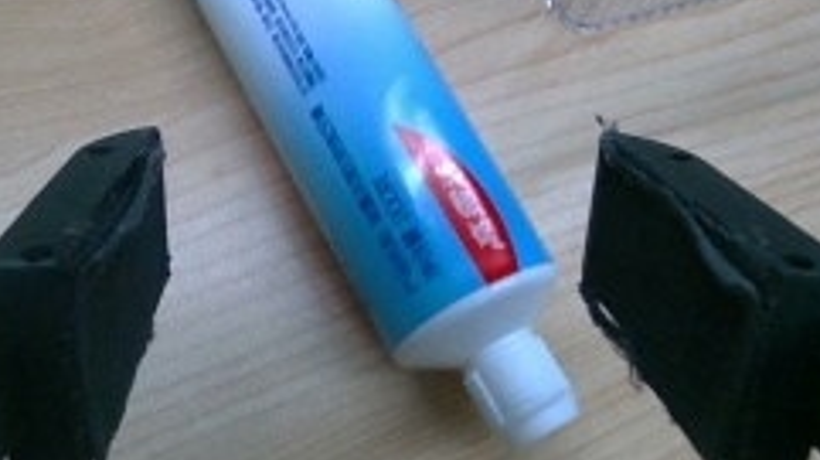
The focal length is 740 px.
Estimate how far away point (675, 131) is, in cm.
20.3
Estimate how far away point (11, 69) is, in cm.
19.9
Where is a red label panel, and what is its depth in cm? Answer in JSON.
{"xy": [461, 195], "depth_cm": 14.3}
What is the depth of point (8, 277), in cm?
6.7
